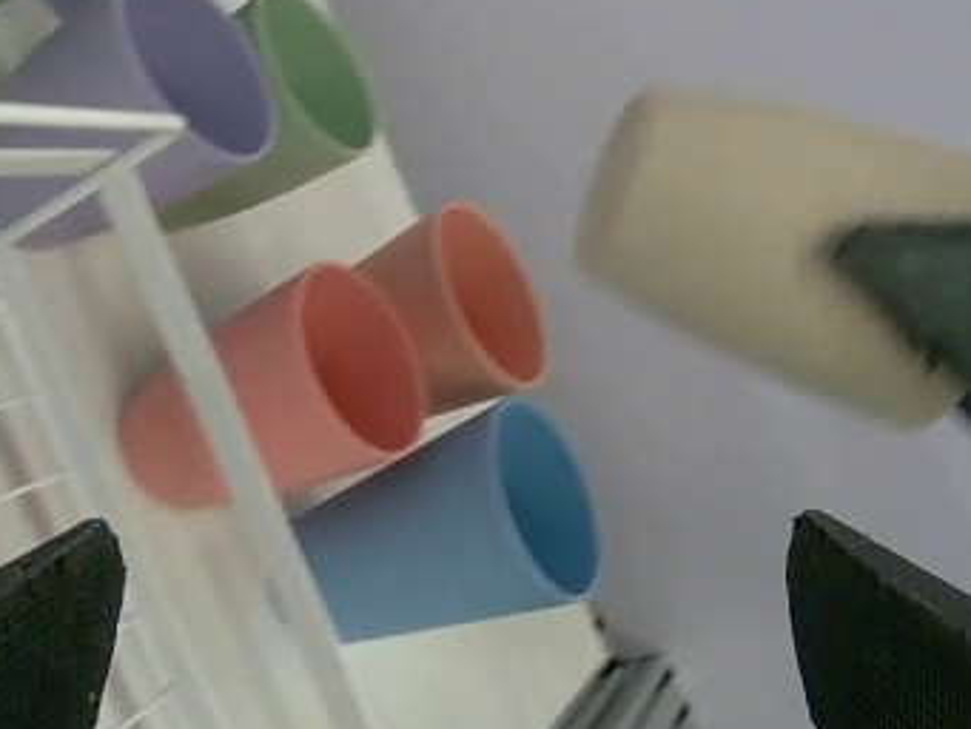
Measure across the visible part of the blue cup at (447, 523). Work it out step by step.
Physical span ≈ 7.1 cm
Edge pixels: (416, 453), (489, 617)
Span in pixels = √((489 − 416)² + (617 − 453)²) = 180 px
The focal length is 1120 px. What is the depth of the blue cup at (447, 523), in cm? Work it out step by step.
Depth = focal length × physical span ÷ span in pixels = 1120 × 7.1 ÷ 180 = 44.2 cm
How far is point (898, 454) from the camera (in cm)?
73.0
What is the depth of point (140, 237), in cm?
33.2
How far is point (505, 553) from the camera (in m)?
0.419
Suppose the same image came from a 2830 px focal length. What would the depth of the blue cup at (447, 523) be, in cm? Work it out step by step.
Depth = focal length × physical span ÷ span in pixels = 2830 × 7.1 ÷ 180 = 111.6 cm
